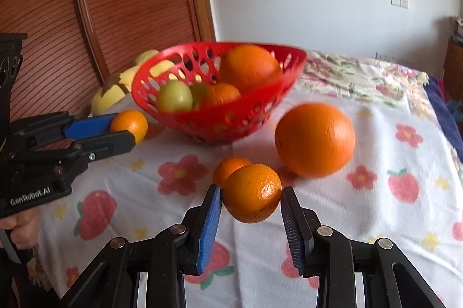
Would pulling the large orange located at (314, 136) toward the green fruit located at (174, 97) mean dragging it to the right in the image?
No.
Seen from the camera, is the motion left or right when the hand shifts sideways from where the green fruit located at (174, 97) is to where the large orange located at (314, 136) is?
Right.
